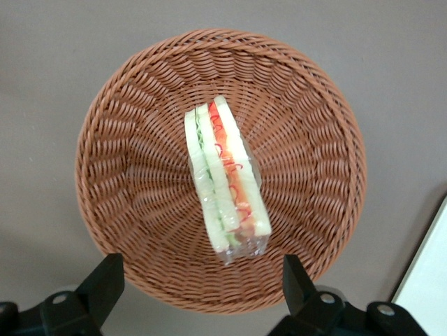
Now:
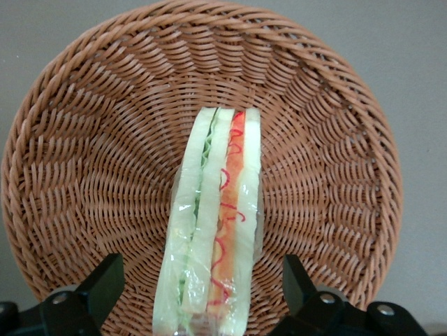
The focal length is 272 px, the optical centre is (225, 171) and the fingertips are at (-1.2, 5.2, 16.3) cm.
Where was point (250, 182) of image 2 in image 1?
[235, 142]
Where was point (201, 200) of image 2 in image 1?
[210, 169]
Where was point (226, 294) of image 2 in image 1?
[249, 212]
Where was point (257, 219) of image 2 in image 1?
[250, 162]
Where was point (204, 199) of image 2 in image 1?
[212, 167]
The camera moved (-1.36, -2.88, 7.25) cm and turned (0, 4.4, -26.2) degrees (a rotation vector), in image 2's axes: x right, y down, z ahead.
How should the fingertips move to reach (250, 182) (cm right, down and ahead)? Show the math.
Match in image 1: (235, 142)
Lens distortion: small
Without the rotation = (235, 142) rotated by (0, -4.4, 26.2) degrees = (227, 145)
Shift in y = 145 − 182 = -37 px
Pixels from centre = 145 − 171 = -26 px
Depth = (focal length × move down − pixels from centre × move ahead) ÷ shift = (272 × (-2.88) − (-26) × 7.25) ÷ (-37) = (-783.36 − (-188.5)) ÷ (-37) = -594.86 ÷ (-37) = 16.1 cm
Right of the camera = (x − centre x) × depth ÷ focal length = (250 − 225) × 16.1 ÷ 272 = 1.5 cm
Down from the camera = (y − centre y) × depth ÷ focal length = (182 − 171) × 16.1 ÷ 272 = 0.7 cm
From the fingertips = (right, down, depth) − fingertips = (1.5, 0.7, 16.1) − (-1.2, 5.2, 16.3) = (2.7, -4.5, -0.2) cm
Between the fingers? no
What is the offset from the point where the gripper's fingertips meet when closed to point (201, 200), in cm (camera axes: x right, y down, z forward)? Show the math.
Match in image 1: (210, 169)
Lens distortion: small
Without the rotation = (210, 169) rotated by (0, -4.4, 26.2) degrees = (192, 158)
Shift in y = 158 − 200 = -42 px
Pixels from centre = 158 − 171 = -13 px
Depth = (focal length × move down − pixels from centre × move ahead) ÷ shift = (272 × (-2.88) − (-13) × 7.25) ÷ (-42) = (-783.36 − (-94.25)) ÷ (-42) = -689.11 ÷ (-42) = 16.4 cm
Right of the camera = (x − centre x) × depth ÷ focal length = (201 − 225) × 16.4 ÷ 272 = -1.4 cm
Down from the camera = (y − centre y) × depth ÷ focal length = (200 − 171) × 16.4 ÷ 272 = 1.7 cm
From the fingertips = (right, down, depth) − fingertips = (-1.4, 1.7, 16.4) − (-1.2, 5.2, 16.3) = (-0.2, -3.5, 0.1) cm
Between the fingers? no
